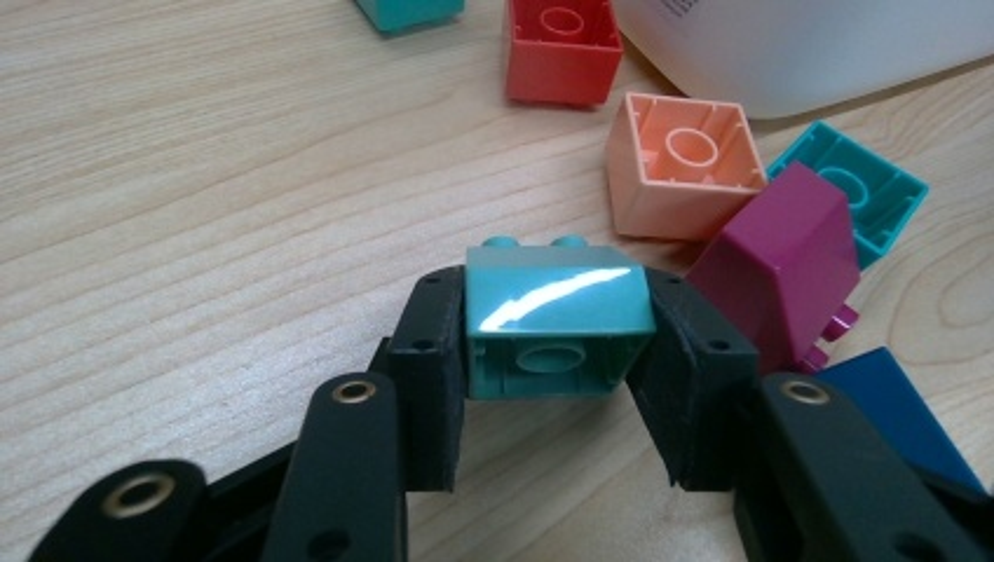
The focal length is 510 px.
Operator: For a 4 centimeters opening, is the light teal brick @ x=559, y=310 narrow enough?
Robot: Yes.
